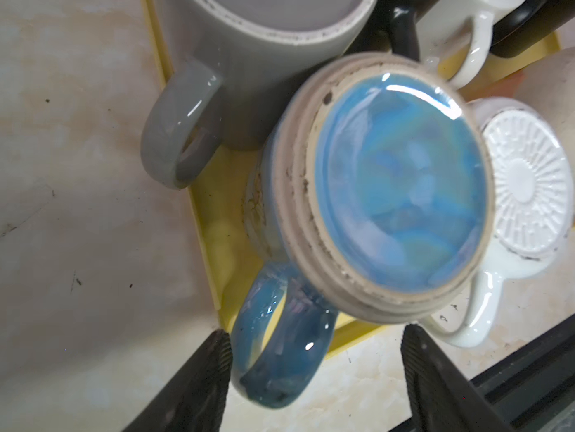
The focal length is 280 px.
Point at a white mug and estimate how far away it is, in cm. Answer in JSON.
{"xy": [534, 187], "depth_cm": 14.6}
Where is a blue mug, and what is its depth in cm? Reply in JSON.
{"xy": [369, 195], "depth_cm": 8.6}
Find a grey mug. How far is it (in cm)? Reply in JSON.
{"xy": [259, 15], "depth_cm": 7.9}
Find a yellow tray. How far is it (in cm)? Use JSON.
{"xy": [232, 261], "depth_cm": 17.4}
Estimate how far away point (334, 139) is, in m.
0.08
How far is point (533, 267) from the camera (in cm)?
14.0
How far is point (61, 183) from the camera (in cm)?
15.3
